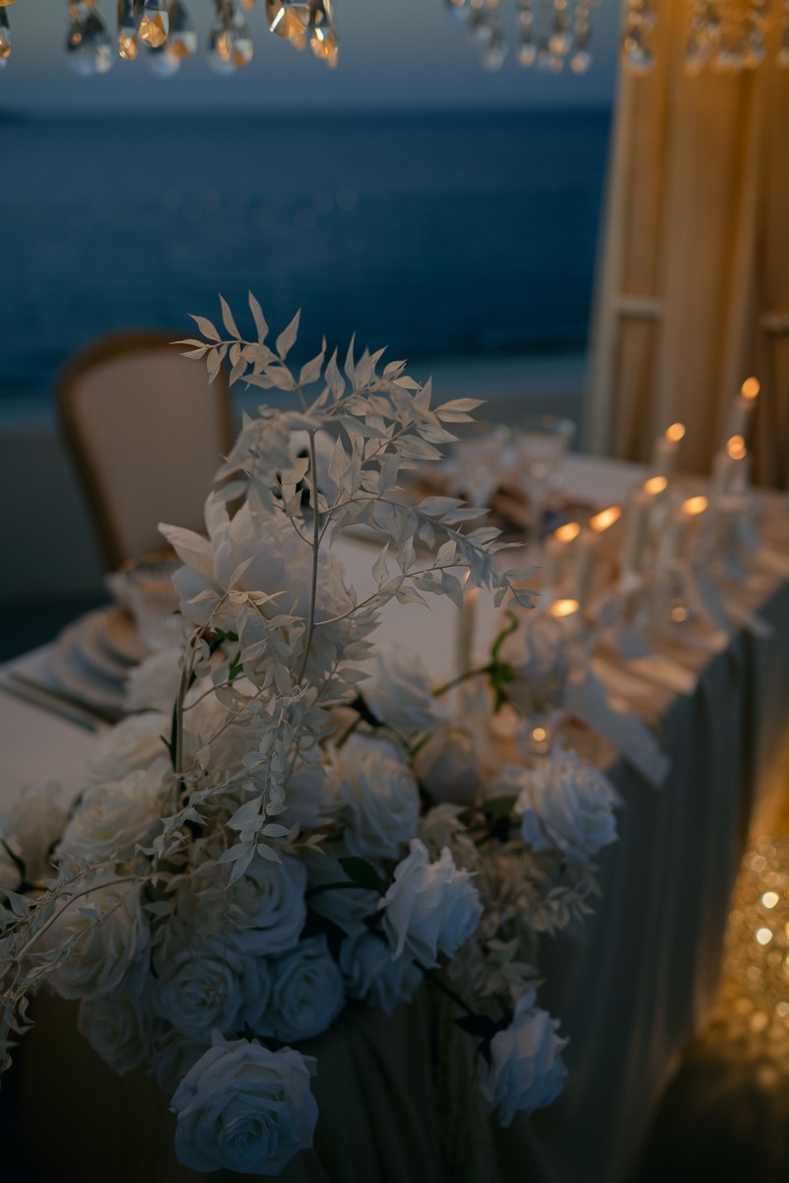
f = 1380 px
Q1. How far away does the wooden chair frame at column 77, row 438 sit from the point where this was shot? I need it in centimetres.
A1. 264.0 centimetres

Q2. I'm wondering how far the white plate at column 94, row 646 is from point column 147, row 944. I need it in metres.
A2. 0.732 metres

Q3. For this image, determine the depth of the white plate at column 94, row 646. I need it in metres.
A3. 1.989 metres

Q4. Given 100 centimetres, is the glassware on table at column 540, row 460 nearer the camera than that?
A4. No

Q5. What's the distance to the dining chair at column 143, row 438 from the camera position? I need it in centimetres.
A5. 274.2 centimetres

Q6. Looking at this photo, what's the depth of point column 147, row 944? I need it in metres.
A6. 1.333 metres

